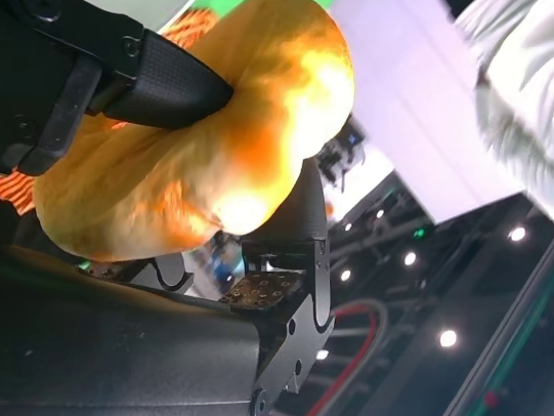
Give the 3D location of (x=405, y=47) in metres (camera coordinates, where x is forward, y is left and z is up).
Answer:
(2.017, -0.639, 0.801)

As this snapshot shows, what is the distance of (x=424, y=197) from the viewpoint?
255.4cm

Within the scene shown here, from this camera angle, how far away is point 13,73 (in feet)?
0.198

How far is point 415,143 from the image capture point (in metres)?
2.337

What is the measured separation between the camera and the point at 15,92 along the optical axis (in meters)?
0.060

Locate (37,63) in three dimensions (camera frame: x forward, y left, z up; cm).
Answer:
(6.3, 3.9, 2.3)

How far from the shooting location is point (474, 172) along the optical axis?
218.6 cm

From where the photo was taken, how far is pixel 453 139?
2149mm

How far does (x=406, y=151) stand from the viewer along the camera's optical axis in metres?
2.420

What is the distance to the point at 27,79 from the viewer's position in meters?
0.062

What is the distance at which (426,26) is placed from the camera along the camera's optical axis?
187.7 centimetres

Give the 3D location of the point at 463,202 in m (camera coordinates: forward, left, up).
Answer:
(2.367, -1.098, 0.032)
